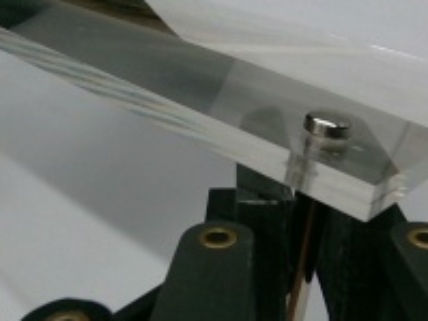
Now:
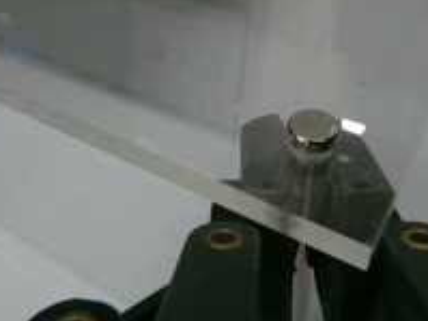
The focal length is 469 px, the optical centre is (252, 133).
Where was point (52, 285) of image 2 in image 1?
out of view
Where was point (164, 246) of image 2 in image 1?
out of view
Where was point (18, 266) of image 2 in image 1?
out of view
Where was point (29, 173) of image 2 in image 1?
out of view
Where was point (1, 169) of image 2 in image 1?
out of view
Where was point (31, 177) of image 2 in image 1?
out of view
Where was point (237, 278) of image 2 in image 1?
on the gripper
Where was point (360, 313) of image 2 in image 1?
on the gripper
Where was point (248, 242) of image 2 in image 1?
on the gripper
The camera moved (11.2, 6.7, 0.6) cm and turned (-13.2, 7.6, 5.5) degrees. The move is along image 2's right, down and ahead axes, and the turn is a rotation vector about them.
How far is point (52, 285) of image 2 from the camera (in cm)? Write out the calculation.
Match in image 1: out of view, so can't triangulate
Depth by eye ~ 13.0 cm
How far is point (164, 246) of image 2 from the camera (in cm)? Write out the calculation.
Match in image 1: out of view, so can't triangulate
Depth by eye ~ 13.3 cm
